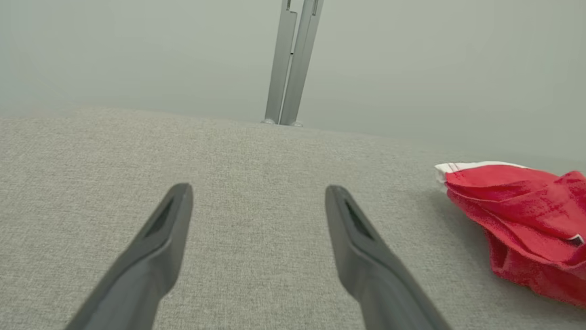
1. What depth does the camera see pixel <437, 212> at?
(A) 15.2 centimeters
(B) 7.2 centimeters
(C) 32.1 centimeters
C
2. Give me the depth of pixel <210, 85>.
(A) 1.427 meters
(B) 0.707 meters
B
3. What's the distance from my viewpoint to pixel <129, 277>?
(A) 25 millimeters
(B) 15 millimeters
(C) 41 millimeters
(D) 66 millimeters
D
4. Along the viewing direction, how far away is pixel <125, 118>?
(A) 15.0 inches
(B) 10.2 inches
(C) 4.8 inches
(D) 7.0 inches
A
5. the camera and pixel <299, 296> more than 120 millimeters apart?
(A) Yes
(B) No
A
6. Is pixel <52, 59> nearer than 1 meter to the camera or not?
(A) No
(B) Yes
B
